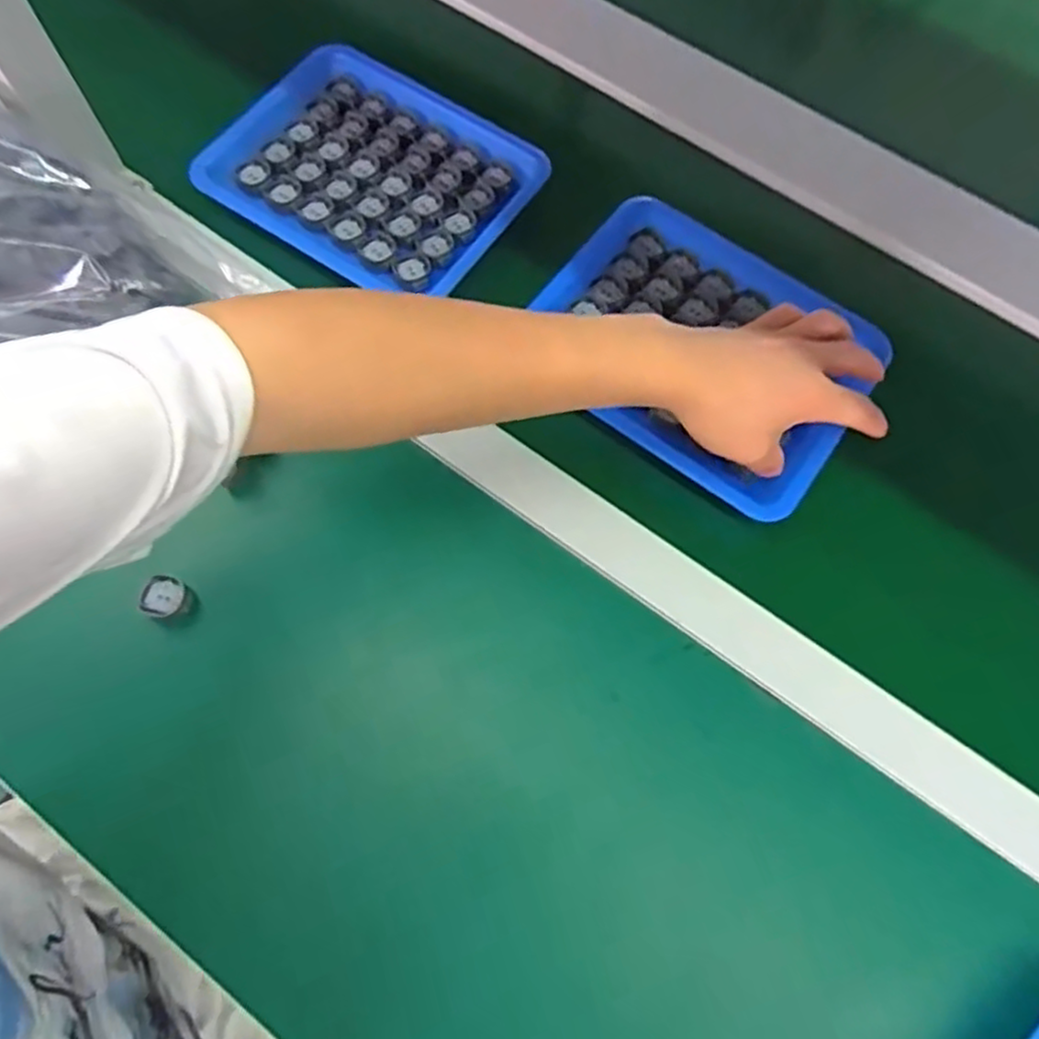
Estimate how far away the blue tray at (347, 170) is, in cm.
54.7
